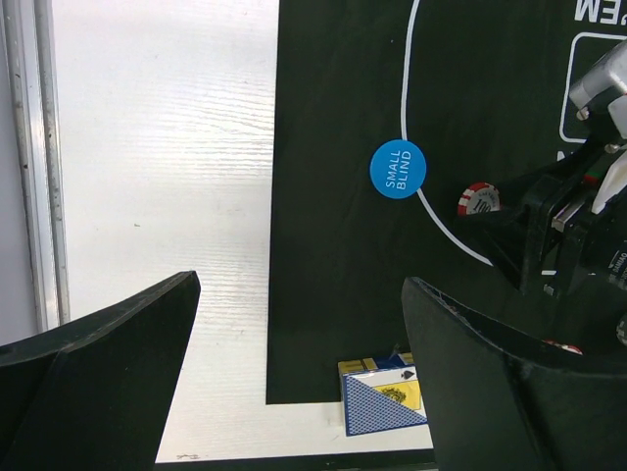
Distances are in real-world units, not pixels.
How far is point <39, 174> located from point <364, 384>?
12.8 inches.

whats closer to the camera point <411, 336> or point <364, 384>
Point <411, 336>.

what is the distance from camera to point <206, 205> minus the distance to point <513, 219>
3.0 inches.

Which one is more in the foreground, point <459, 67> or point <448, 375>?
Point <448, 375>.

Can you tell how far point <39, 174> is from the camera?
12.0 inches.

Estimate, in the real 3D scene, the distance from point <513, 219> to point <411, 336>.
5.8 inches.

